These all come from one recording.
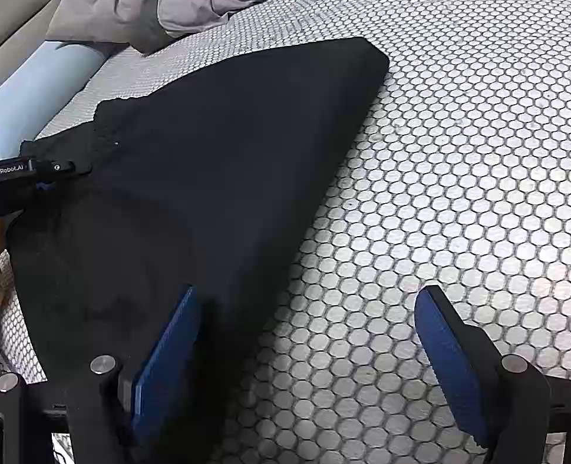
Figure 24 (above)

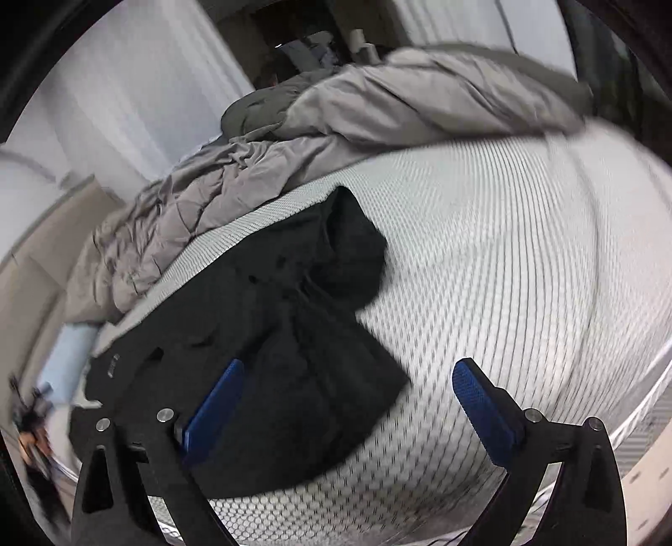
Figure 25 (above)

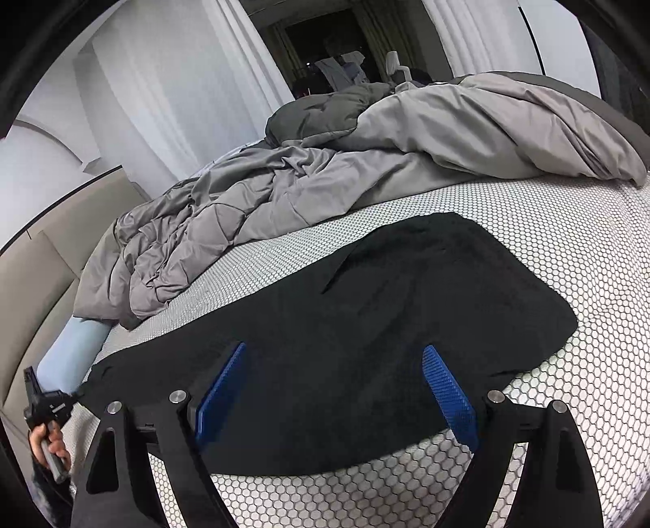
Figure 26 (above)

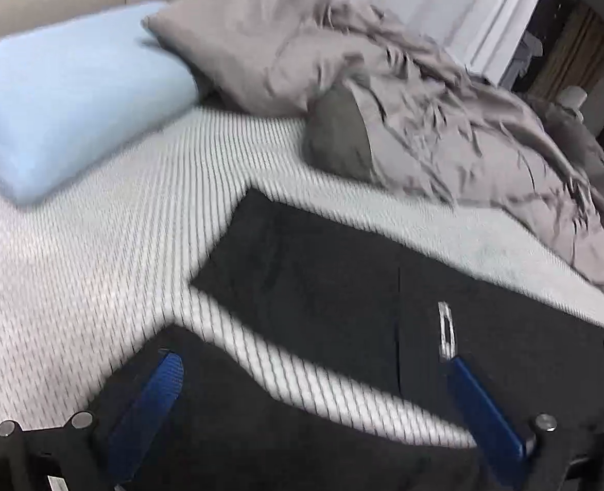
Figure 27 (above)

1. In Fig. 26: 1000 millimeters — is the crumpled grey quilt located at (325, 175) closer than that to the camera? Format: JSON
{"answer": true}
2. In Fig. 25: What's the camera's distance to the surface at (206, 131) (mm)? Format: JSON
{"answer_mm": 1425}
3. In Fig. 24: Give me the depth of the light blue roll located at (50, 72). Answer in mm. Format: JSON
{"answer_mm": 630}
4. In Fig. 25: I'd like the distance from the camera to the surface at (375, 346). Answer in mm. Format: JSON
{"answer_mm": 205}
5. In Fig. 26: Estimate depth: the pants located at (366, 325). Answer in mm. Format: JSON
{"answer_mm": 237}
